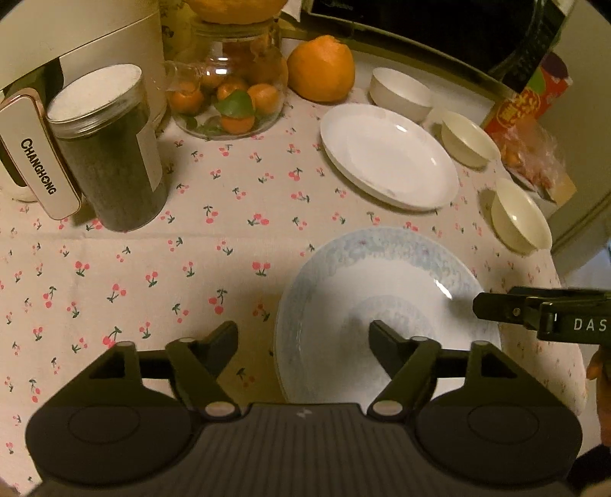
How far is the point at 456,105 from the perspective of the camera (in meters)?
0.458

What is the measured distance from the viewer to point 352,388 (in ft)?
0.557

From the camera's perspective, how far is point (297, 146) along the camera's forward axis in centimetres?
29.0

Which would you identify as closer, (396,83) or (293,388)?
(293,388)

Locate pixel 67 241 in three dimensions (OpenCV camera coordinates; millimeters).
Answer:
(-210, -16, 187)

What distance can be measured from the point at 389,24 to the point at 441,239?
1.019 ft

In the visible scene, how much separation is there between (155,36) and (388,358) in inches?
12.18

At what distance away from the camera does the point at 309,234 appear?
0.239 m

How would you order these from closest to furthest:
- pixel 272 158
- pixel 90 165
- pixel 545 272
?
pixel 90 165 < pixel 272 158 < pixel 545 272

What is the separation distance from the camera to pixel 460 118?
376 millimetres

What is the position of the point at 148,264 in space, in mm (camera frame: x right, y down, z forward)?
(-120, 4, 198)

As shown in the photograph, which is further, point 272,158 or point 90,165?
point 272,158

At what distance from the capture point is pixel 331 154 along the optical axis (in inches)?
10.33

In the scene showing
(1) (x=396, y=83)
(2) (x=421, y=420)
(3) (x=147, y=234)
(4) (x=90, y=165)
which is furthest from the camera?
(1) (x=396, y=83)

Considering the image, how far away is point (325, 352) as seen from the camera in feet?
0.577

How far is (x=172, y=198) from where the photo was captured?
0.754 feet

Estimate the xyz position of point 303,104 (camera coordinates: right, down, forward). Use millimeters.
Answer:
(0, -206, 338)

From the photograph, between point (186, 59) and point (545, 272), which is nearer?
point (186, 59)

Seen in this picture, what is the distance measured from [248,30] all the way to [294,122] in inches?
5.27

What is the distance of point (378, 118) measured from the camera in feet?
1.094

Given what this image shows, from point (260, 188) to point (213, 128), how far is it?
90 mm

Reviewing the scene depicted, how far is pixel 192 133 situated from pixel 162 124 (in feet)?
0.156

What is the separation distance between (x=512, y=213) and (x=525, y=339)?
0.191 metres
